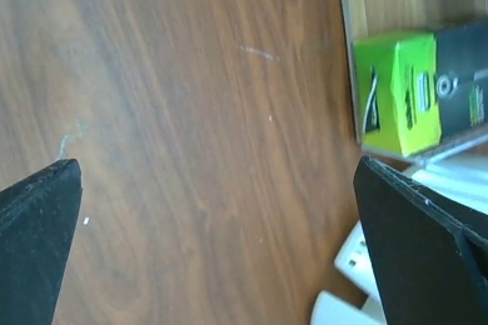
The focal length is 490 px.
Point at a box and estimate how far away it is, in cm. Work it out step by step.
Position in the image: (432, 85)
Opposite edges: (436, 30), (455, 135)
Apparent size = √((455 − 436)² + (135 − 30)²) = 107 px
Actual size ≈ 9.8 cm
Distance = focal length × actual size / apparent size = 490 × 9.8 / 107 = 44.9 cm
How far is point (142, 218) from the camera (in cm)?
39.4
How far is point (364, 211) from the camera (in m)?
0.141
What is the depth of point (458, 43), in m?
0.434
